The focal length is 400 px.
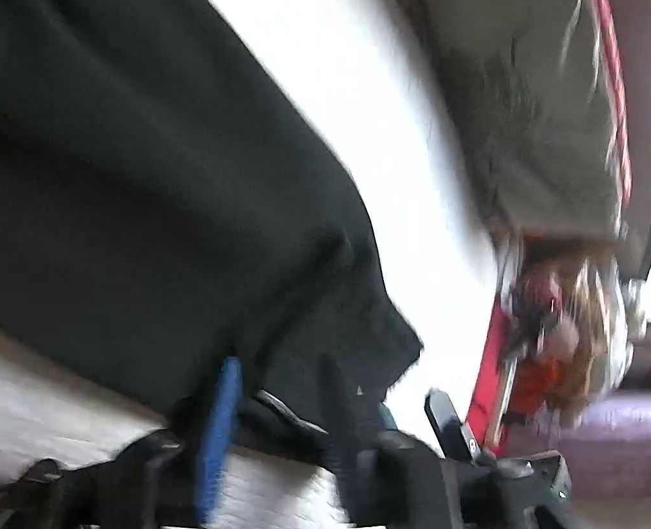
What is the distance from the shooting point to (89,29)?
0.354ft

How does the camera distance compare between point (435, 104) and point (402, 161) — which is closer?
point (402, 161)

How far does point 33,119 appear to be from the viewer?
0.313 ft

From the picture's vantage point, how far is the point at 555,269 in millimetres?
994

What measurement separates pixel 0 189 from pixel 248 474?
215mm

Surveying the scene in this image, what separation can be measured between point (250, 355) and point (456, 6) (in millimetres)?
433

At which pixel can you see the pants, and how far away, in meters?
[58,131], 0.103 meters

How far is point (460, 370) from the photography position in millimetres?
547

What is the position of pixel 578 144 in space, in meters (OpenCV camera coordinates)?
(0.348, -0.160, 0.438)

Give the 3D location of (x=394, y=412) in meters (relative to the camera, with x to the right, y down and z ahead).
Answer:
(0.069, 0.143, 0.360)

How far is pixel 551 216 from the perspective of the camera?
565mm

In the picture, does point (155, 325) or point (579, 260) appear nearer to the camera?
point (155, 325)

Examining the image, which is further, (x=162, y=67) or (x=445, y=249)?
(x=445, y=249)

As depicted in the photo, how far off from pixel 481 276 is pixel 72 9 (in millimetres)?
639

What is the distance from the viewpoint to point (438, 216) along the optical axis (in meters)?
0.434

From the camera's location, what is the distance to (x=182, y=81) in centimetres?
14.2

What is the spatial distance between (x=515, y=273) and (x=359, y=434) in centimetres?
103.3

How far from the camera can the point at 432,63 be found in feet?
1.480
